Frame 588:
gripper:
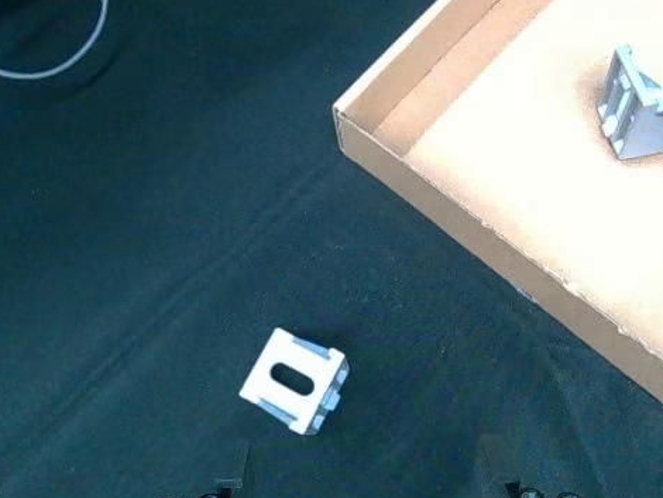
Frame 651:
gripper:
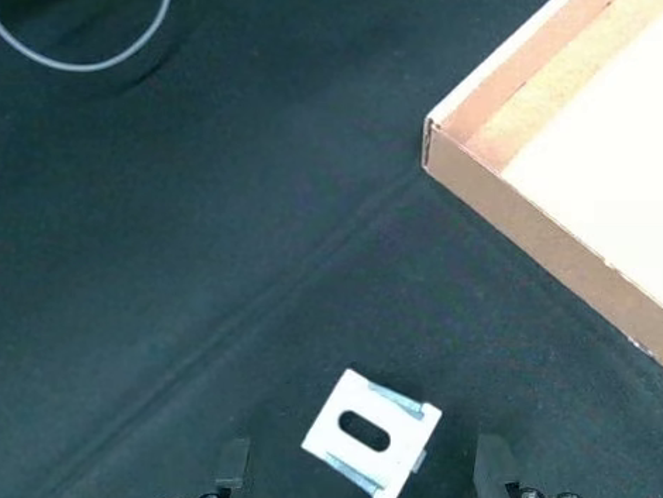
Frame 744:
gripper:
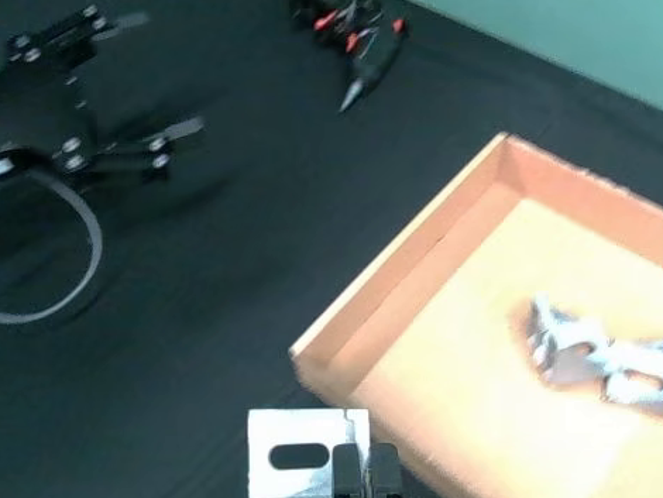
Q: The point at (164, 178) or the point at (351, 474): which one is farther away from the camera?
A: the point at (164, 178)
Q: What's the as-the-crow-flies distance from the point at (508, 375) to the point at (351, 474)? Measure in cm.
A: 18.7 centimeters
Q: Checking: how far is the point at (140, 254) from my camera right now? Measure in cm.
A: 37.0 centimeters
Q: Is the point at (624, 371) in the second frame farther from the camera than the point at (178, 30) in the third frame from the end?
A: no
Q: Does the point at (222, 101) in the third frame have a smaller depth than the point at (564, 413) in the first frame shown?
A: no
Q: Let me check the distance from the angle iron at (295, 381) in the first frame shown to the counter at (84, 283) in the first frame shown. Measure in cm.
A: 11.9 centimeters
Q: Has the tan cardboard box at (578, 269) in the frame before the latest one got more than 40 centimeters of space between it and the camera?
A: no
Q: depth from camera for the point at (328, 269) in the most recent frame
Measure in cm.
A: 35.6 centimeters
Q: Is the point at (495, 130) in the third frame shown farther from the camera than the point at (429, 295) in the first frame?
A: yes
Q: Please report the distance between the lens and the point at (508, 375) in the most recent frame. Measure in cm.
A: 30.6 centimeters
